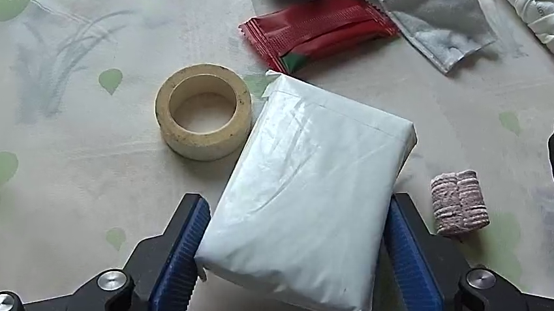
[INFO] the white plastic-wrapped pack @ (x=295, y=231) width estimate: 4.6 centimeters
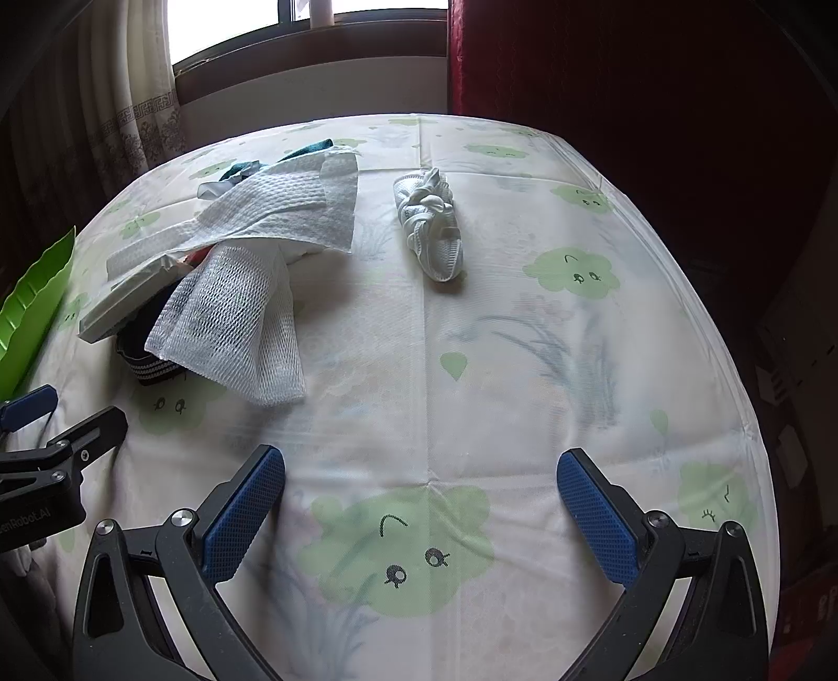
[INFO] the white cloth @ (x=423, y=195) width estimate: 2.8 centimeters
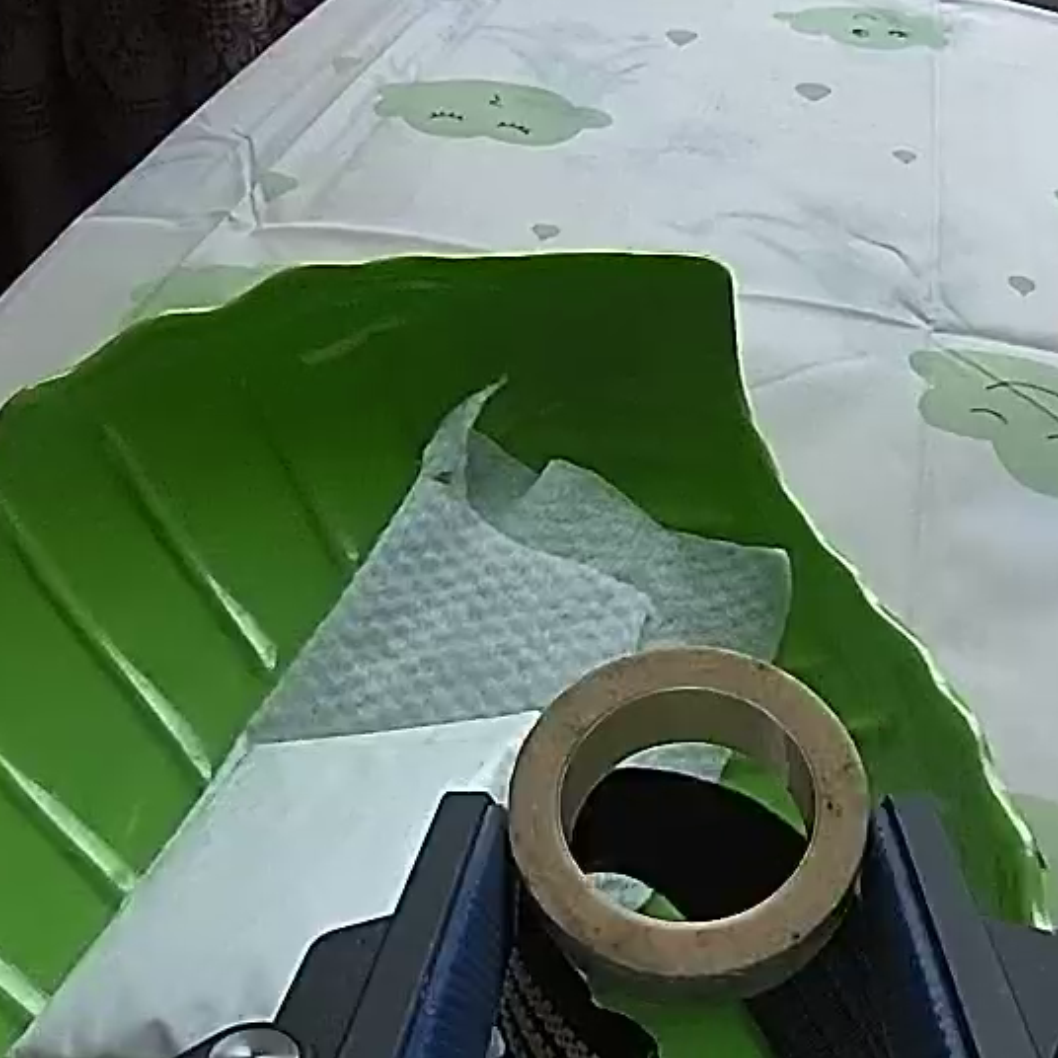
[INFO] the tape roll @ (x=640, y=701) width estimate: 3.6 centimeters
